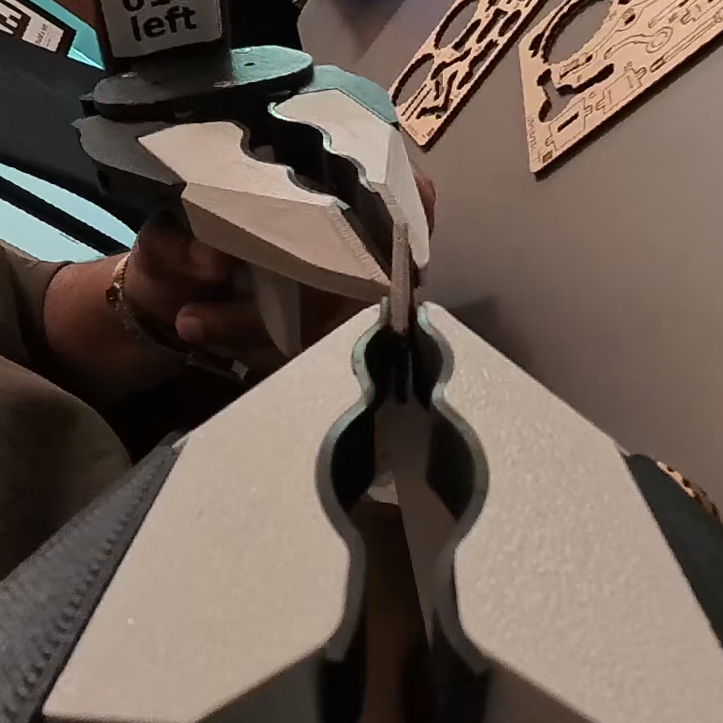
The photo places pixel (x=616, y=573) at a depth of 0.076 meters.
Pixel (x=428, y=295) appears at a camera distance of 0.292 meters.
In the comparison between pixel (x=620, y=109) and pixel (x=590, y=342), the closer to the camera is pixel (x=590, y=342).
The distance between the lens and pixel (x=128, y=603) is 0.076 meters.
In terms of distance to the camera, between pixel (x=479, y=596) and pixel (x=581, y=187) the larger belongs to pixel (x=581, y=187).
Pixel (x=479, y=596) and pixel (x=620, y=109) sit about 0.213 meters from each other.
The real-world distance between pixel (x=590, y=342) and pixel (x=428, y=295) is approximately 0.095 meters.
